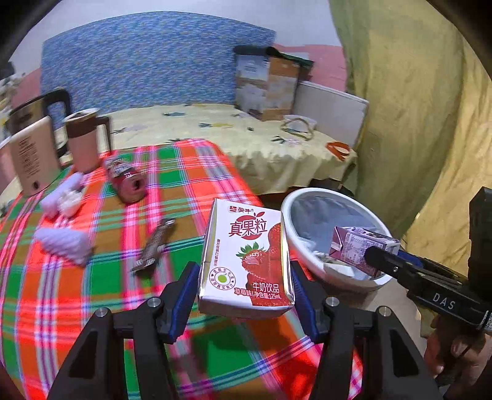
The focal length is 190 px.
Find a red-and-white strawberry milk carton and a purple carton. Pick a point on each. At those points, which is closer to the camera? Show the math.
Red-and-white strawberry milk carton: pixel (247, 258), depth: about 10.4 cm
Purple carton: pixel (360, 249), depth: about 16.1 cm
Compare the depths: 10.4 < 16.1
Answer: red-and-white strawberry milk carton
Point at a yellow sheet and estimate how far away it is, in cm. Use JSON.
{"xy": [261, 148], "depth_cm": 72.1}
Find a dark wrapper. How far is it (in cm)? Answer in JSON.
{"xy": [153, 245], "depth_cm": 20.3}
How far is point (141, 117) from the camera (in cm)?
94.2
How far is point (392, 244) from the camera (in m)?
0.144
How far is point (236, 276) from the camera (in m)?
0.095
